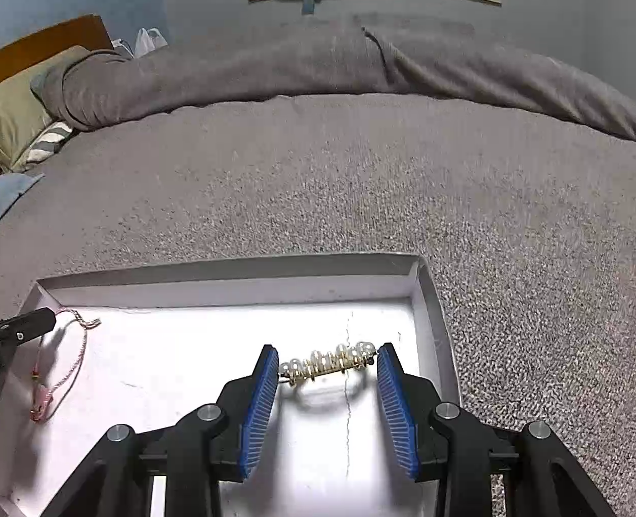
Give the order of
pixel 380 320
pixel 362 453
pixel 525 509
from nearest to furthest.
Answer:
pixel 525 509 → pixel 362 453 → pixel 380 320

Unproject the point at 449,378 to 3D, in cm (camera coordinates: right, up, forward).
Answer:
(4.9, -4.5, 10.4)

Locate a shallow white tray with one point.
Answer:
(227, 270)

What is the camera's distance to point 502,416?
11.3 cm

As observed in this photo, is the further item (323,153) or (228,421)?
(323,153)

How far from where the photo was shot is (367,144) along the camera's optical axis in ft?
1.085

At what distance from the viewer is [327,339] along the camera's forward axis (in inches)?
6.21

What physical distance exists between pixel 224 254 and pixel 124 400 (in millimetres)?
127

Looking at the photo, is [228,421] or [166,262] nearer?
[228,421]

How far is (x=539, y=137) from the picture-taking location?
331 millimetres

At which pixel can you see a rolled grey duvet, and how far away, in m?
(329,57), 0.490 m

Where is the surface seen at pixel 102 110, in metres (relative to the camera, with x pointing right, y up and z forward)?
(-0.604, 0.428, 0.647)

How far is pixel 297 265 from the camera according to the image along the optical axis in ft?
0.513

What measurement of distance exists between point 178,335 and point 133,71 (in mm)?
994

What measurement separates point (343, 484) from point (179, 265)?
144 mm

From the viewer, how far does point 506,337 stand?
0.144 meters

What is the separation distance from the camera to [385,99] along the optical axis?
45.3cm

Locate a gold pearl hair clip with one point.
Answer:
[326, 363]

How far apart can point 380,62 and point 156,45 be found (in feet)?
5.848

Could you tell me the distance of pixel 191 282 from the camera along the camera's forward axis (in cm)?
16.9
